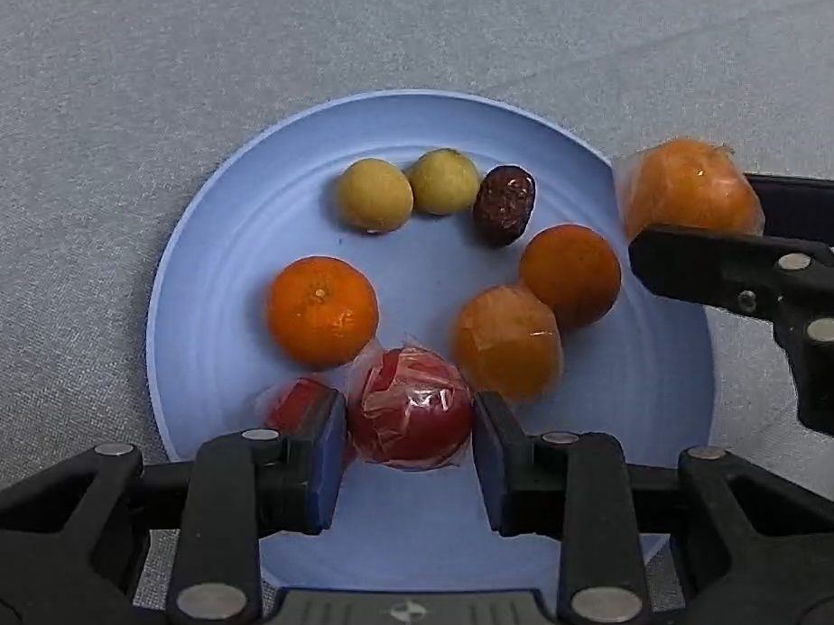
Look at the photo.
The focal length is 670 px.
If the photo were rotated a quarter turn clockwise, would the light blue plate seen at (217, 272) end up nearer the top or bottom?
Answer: Top.
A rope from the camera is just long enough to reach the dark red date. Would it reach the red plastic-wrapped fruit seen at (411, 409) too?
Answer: Yes.
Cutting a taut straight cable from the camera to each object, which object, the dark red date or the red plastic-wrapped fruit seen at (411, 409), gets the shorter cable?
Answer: The red plastic-wrapped fruit.
